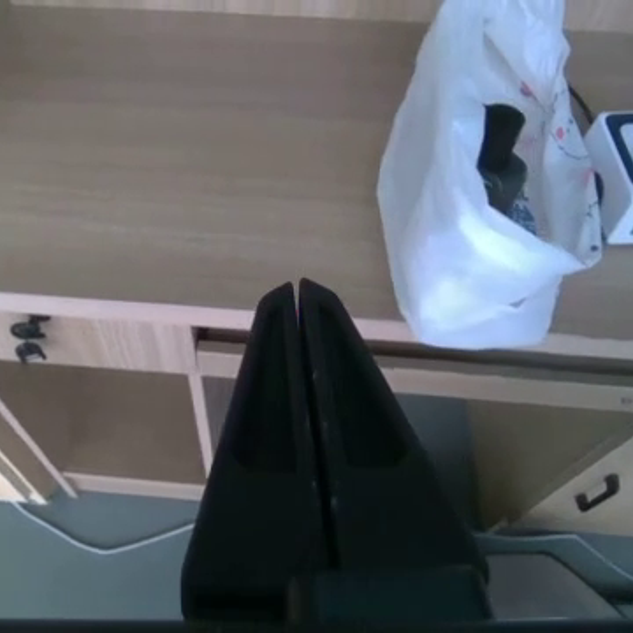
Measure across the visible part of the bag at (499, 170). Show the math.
True size ≈ 20.4 cm
Edge pixels: (378, 187), (587, 159)
Size in the image = √((587 - 378)² + (187 - 159)²) = 211 px
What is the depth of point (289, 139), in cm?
61.6
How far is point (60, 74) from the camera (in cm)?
68.4
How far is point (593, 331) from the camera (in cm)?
47.9
